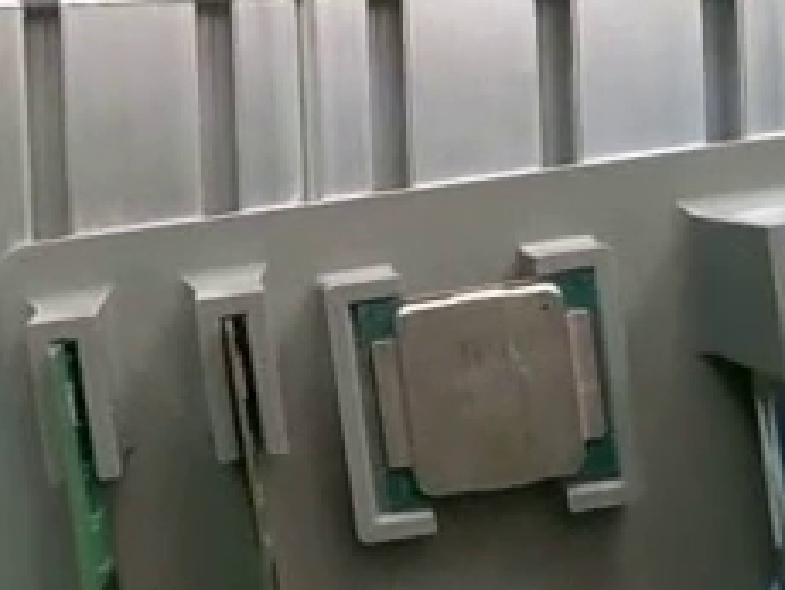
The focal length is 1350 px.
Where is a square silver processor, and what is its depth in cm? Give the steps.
Position in the image: (496, 363)
Edge pixels: (489, 290), (507, 484)
Apparent size = sqrt((507 - 489)^2 + (484 - 290)^2) = 195 px
Real size: about 4.3 cm
Distance from the camera = focal length * real size / apparent size = 1350 * 4.3 / 195 = 29.8 cm
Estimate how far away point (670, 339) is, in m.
0.31
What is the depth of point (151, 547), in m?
0.30
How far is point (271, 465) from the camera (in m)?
0.31
